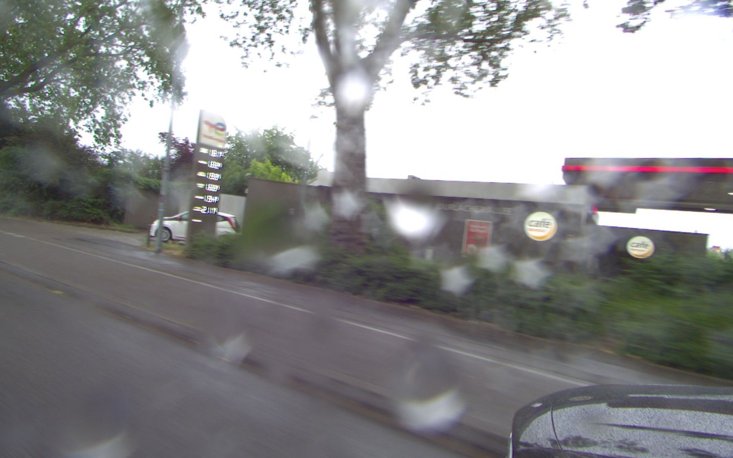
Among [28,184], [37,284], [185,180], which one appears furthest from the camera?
[185,180]

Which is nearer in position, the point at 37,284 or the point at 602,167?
the point at 37,284

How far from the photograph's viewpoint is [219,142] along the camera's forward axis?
1345cm

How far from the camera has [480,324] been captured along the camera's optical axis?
7695 mm

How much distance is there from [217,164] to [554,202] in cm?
1430

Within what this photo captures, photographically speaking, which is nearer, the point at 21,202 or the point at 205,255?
the point at 205,255

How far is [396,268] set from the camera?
8765 millimetres

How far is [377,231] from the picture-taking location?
41.0 ft

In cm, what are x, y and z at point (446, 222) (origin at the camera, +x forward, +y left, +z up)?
(2217, -412, 33)

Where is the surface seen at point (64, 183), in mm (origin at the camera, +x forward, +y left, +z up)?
(19509, 14108, 2062)

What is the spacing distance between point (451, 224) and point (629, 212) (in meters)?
15.7

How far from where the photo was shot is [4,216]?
18.2 m

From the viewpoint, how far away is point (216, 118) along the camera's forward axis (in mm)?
13281

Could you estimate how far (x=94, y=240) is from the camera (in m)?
13.2

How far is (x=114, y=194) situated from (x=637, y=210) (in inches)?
1253

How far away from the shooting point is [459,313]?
8017mm

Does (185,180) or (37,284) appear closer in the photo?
(37,284)

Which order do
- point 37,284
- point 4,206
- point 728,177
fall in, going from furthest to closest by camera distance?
1. point 4,206
2. point 728,177
3. point 37,284

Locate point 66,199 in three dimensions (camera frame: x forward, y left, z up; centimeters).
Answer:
(1941, 1396, 129)

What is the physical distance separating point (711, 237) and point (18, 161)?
1464 inches

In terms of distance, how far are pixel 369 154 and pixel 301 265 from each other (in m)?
3.22

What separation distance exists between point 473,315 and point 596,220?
68.8 ft

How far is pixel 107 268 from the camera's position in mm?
8678
